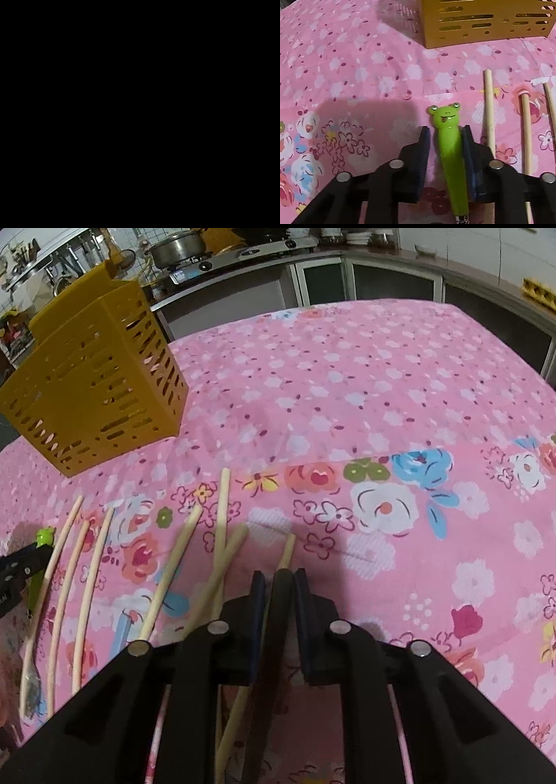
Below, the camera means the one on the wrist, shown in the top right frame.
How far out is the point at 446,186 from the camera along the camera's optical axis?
0.114 m

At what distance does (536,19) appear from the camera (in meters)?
0.128

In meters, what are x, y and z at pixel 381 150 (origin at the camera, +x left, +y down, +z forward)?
(0.028, 0.029, 0.130)

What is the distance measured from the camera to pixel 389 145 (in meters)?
0.130

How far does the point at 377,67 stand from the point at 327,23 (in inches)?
4.95

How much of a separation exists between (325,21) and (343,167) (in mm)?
199

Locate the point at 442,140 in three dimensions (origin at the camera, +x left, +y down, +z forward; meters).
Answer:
(-0.016, 0.019, 0.113)

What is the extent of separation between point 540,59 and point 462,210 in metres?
0.157

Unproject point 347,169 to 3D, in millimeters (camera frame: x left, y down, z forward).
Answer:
(57, 47, 127)

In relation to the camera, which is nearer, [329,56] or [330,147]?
[330,147]

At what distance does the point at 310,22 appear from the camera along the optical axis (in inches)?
8.28

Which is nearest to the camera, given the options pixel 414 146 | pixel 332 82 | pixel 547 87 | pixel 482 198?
pixel 482 198

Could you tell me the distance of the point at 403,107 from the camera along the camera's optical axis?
0.140 meters

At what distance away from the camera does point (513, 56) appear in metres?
0.145

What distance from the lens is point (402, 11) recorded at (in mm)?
184

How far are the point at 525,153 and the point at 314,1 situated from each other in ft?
1.274

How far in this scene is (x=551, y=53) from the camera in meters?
0.141

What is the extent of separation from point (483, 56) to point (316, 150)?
0.176 meters

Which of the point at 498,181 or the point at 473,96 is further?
the point at 473,96

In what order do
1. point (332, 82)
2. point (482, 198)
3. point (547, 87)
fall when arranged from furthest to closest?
1. point (332, 82)
2. point (547, 87)
3. point (482, 198)

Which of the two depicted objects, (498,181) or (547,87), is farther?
(547,87)

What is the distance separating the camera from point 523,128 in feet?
0.394

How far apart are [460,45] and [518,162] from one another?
0.389 ft
